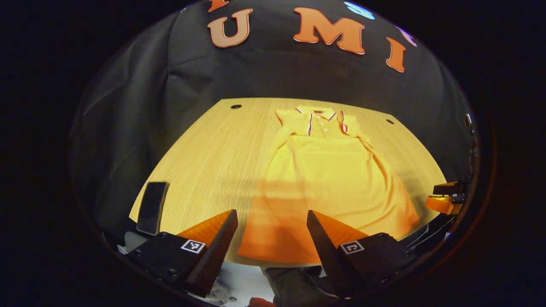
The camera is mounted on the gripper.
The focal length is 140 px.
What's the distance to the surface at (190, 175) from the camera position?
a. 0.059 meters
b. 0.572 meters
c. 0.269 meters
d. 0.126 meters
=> c
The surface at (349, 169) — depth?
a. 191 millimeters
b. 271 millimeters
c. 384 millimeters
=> b
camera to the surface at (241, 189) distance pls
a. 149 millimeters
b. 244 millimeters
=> b
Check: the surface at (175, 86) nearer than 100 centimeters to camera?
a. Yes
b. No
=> a
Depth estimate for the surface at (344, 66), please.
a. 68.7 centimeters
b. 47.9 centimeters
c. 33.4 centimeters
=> b
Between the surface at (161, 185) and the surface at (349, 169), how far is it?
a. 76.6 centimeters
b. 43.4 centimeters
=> b
